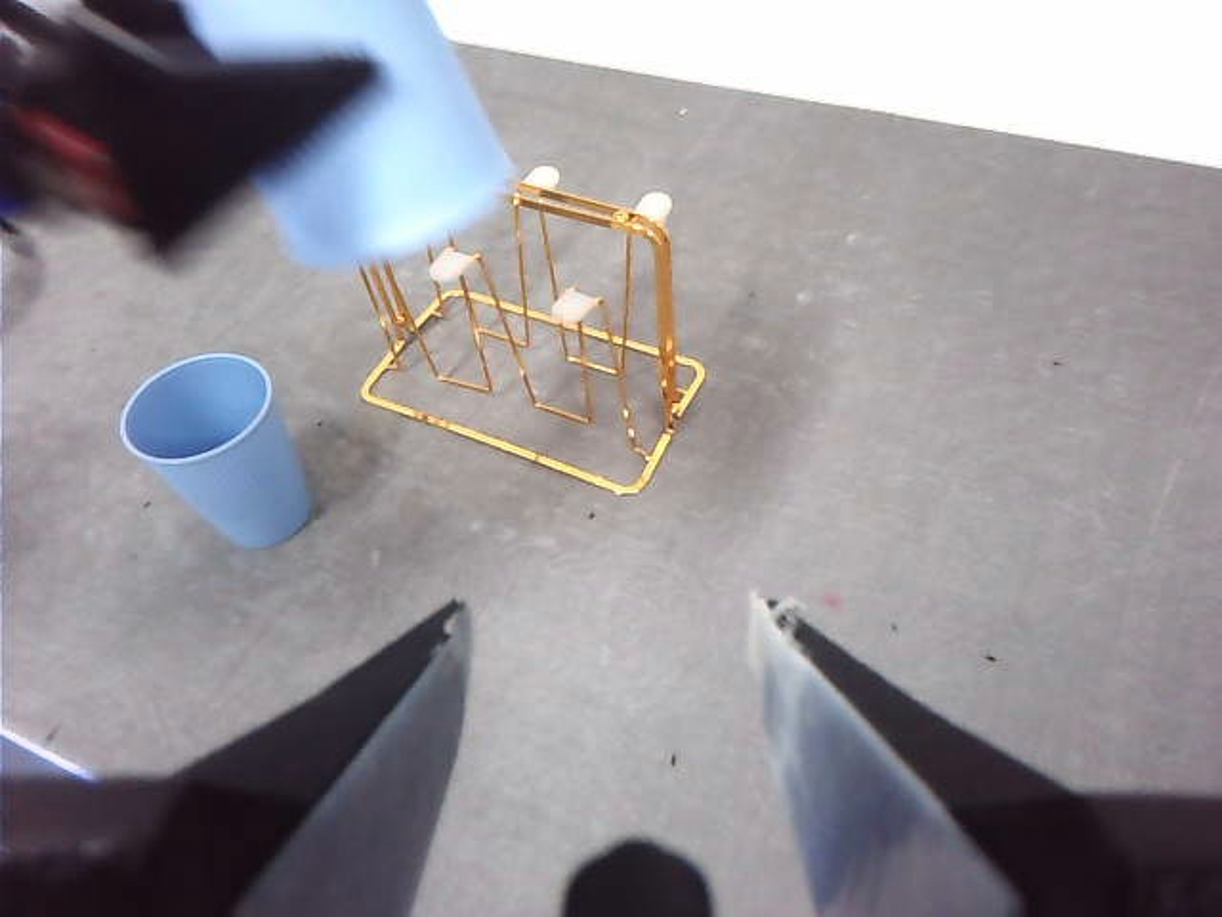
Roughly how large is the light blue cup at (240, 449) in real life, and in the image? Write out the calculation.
Real size ≈ 12.0 cm
Edge pixels: (157, 373), (309, 512)
Apparent size = √((309 − 157)² + (512 − 373)²) = 206 px
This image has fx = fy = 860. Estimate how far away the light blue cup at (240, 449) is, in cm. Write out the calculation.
Depth = focal length × real size / apparent size = 860 × 12.0 / 206 = 50.1 cm
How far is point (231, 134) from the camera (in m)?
0.239
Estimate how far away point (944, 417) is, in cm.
58.5
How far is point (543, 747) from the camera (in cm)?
46.2
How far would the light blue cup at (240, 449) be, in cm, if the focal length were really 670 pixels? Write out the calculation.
Depth = focal length × real size / apparent size = 670 × 12.0 / 206 = 39.0 cm
